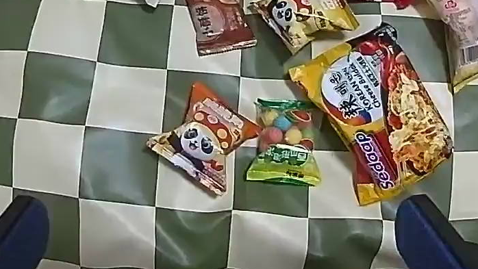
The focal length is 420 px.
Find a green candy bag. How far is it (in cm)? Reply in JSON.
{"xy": [287, 124], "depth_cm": 41.7}
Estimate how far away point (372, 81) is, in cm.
39.7
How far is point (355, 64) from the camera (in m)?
0.41
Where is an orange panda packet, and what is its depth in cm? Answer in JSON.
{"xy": [211, 130], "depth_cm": 39.0}
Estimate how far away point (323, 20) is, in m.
0.42
